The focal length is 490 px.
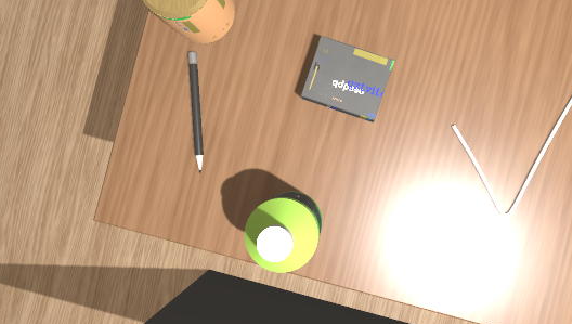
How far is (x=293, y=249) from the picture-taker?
437 mm

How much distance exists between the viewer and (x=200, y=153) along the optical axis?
1.914 ft

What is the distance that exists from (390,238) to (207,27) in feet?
1.023

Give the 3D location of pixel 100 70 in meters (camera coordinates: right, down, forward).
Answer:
(-0.521, -0.256, 1.447)

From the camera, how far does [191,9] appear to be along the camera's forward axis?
482 millimetres

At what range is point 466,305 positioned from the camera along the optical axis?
22.02 inches

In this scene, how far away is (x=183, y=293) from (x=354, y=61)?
810mm

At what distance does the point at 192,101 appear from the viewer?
58.4 cm

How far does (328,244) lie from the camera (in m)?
0.576

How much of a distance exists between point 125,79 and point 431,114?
1087 millimetres

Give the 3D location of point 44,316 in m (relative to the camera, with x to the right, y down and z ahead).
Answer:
(-0.678, 0.439, 1.463)

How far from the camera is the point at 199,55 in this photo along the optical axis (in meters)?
0.593

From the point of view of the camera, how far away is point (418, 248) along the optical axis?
0.565 metres

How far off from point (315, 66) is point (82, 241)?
1135 mm
